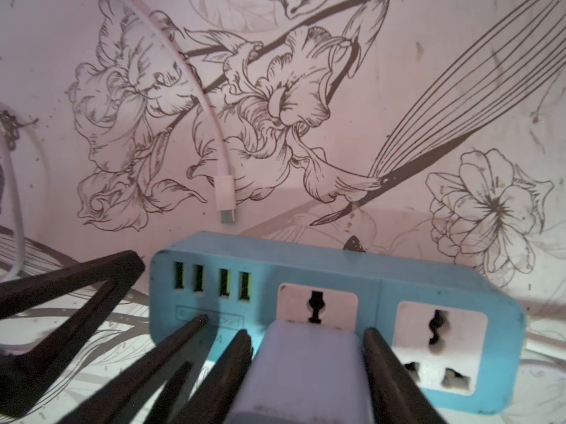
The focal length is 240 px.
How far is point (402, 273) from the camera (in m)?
0.104
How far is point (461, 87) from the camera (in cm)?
11.3
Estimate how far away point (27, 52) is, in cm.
14.0
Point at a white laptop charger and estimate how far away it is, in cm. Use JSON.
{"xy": [304, 378], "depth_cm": 7.4}
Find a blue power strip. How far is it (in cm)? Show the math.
Pixel: (340, 264)
Edges: (149, 272), (520, 352)
Span in pixels = √((520 − 149)² + (352 − 272)²) = 380 px
Real span ≈ 15.8 cm
Distance from the camera = focal length × real span / span in pixels = 240 × 15.8 / 380 = 10.0 cm
